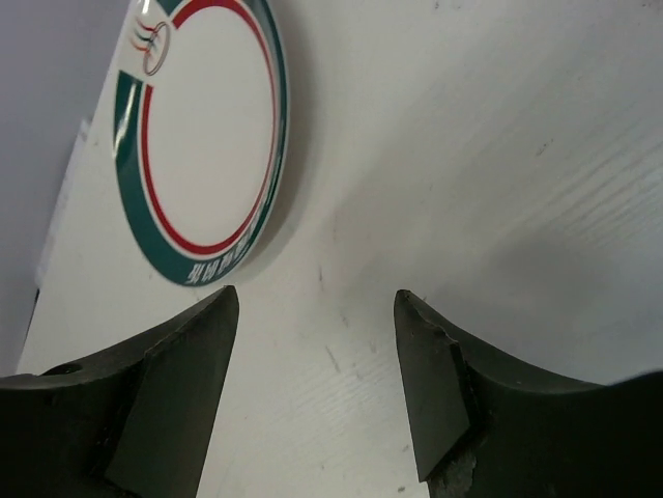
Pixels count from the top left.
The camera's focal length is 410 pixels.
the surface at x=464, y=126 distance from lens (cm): 15.5
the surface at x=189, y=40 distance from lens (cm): 25.8
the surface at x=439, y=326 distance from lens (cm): 10.4
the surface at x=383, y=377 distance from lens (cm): 18.5
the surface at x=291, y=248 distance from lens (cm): 22.0
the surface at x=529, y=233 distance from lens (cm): 14.3
